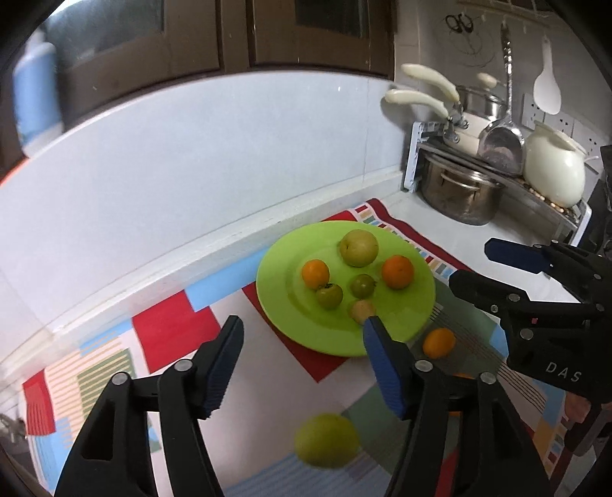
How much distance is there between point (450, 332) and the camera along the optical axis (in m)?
0.20

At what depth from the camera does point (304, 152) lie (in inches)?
12.17

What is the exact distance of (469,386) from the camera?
0.06m

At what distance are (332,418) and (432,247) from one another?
30.5 cm

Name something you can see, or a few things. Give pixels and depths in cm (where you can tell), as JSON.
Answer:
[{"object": "yellow-green pear", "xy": [358, 247], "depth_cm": 28.3}, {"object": "white jug", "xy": [552, 168]}, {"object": "green fruit", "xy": [327, 439], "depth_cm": 12.6}, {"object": "steel pot", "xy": [459, 195], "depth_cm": 36.6}, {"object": "green plate", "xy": [416, 310], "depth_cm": 23.8}, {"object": "tiled wall", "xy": [229, 152], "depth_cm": 24.4}]

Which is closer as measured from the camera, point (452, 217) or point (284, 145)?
point (284, 145)

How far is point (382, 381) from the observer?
8.1 cm

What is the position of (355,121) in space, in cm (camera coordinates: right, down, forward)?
(8.6, -22.6, 32.9)

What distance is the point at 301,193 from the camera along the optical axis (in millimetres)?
348

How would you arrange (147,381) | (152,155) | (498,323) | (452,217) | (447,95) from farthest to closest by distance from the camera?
(452,217) → (447,95) → (498,323) → (152,155) → (147,381)

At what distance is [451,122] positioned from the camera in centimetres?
33.6

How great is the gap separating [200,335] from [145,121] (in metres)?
0.24

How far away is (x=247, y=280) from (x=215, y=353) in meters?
0.22

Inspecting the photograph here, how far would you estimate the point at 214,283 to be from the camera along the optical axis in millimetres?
287

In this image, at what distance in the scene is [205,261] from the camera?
283mm

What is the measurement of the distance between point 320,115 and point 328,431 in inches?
14.13

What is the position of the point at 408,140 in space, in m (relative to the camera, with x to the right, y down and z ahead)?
(0.238, -0.270, 0.444)

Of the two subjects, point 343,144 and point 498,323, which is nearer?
point 498,323
